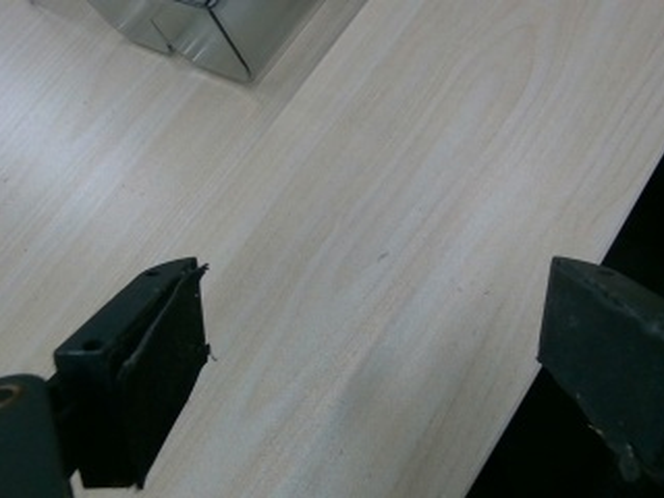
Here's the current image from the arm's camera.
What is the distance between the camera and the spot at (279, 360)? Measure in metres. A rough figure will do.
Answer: Close to 0.15 m.
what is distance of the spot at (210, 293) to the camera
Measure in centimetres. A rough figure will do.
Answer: I'd say 17 cm.
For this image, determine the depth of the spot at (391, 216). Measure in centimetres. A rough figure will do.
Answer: That's 16 cm.
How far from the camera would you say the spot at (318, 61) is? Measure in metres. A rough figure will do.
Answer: Around 0.20 m.
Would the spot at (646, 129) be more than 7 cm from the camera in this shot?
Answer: Yes
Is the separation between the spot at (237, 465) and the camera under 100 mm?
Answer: No
